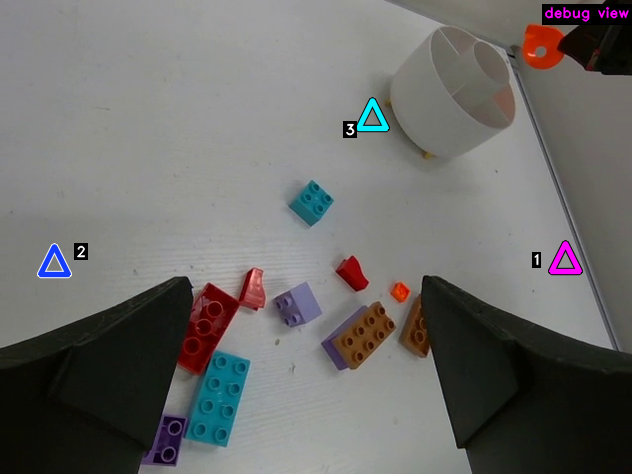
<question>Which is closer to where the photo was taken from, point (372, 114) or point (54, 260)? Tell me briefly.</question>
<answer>Point (54, 260), I think.</answer>
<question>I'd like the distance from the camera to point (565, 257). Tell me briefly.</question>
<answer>Depth: 24.5 inches.</answer>
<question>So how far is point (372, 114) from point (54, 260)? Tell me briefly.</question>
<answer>Approximately 15.3 inches.</answer>
